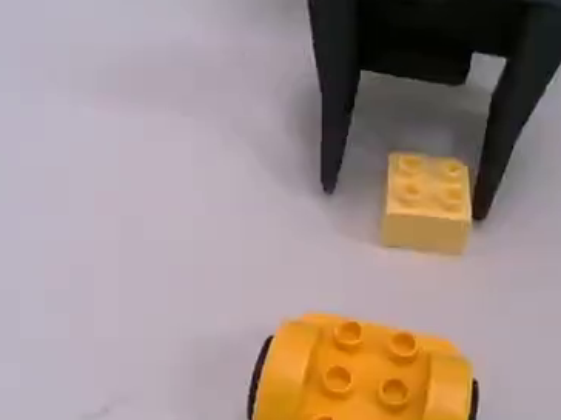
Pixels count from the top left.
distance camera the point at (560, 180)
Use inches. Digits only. 10.3
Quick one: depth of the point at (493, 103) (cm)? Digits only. 23.1
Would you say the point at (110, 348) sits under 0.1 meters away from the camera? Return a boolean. false
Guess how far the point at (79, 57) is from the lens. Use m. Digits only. 0.328
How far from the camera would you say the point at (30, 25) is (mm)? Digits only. 351
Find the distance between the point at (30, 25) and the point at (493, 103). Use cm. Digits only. 25.4
